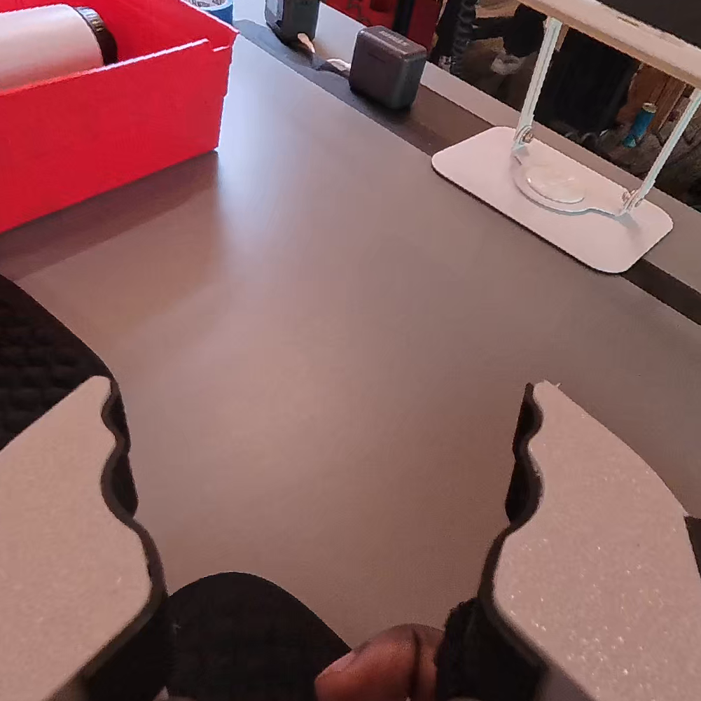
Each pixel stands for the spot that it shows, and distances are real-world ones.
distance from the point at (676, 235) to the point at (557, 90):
184cm
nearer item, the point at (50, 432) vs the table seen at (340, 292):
the point at (50, 432)
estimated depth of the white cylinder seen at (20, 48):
49cm
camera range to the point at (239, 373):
37cm
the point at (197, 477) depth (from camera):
31cm
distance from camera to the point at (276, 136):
60cm
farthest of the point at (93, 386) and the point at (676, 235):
the point at (676, 235)
